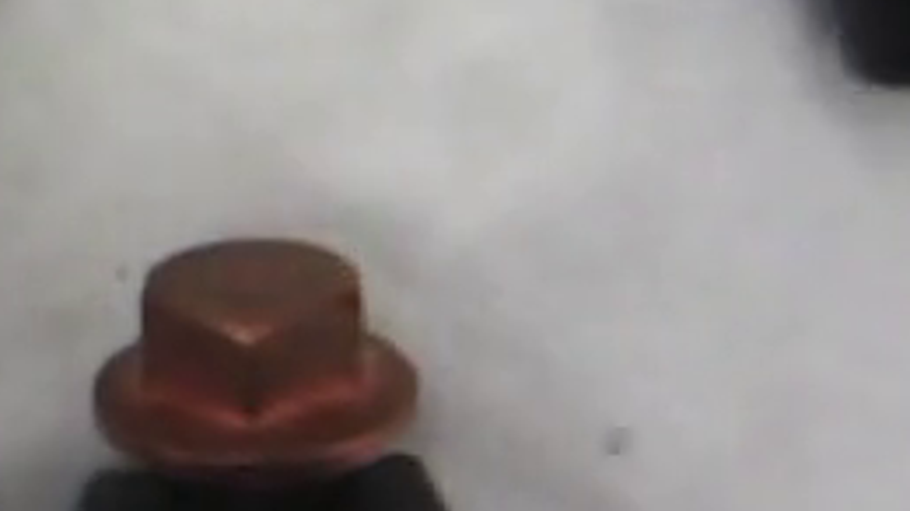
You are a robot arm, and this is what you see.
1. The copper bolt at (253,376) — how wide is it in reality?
1.8 cm.
